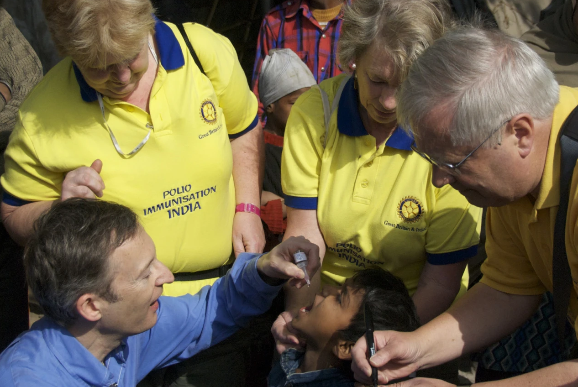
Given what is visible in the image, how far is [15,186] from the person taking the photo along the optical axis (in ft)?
9.14

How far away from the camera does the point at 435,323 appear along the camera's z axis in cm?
241

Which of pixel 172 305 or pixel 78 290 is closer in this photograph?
pixel 78 290

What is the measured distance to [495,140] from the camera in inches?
75.8

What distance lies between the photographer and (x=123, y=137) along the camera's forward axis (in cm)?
277

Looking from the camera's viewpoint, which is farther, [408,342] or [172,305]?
[172,305]

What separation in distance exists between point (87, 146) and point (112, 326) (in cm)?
71

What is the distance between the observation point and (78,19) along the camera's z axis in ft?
8.34

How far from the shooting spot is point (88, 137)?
2.75 metres

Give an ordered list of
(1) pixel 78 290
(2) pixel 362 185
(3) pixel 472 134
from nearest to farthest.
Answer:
1. (3) pixel 472 134
2. (1) pixel 78 290
3. (2) pixel 362 185

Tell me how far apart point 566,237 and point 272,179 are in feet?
7.52

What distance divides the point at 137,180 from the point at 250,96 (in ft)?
2.29

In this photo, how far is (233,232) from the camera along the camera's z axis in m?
3.18

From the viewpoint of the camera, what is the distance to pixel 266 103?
4129 mm

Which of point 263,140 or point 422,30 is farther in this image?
point 263,140

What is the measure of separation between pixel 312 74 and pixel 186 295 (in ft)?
7.24

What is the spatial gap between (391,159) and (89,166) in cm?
109

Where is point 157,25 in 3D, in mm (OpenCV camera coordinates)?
(-512, -660, 2941)

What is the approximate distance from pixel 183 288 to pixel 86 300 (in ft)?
2.12

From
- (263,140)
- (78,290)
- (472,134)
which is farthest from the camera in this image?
(263,140)

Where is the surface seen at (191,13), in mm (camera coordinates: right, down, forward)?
(-764, -1424, 5885)

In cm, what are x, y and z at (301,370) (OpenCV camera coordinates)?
(5, 64, 274)

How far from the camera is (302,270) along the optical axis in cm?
255
